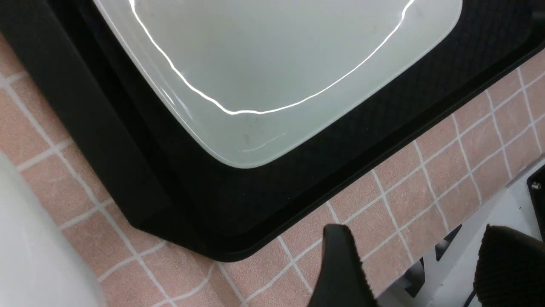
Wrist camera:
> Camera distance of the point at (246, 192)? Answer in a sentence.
The point at (246, 192) sits 10.7 inches from the camera.
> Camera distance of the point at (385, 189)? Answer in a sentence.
The point at (385, 189) sits 12.9 inches from the camera.
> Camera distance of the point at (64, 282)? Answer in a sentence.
The point at (64, 282) sits 8.6 inches from the camera.
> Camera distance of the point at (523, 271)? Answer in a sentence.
The point at (523, 271) sits 4.0 inches from the camera.
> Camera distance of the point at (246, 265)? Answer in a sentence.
The point at (246, 265) sits 11.1 inches from the camera.
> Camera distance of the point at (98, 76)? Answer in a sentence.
The point at (98, 76) sits 8.1 inches from the camera.
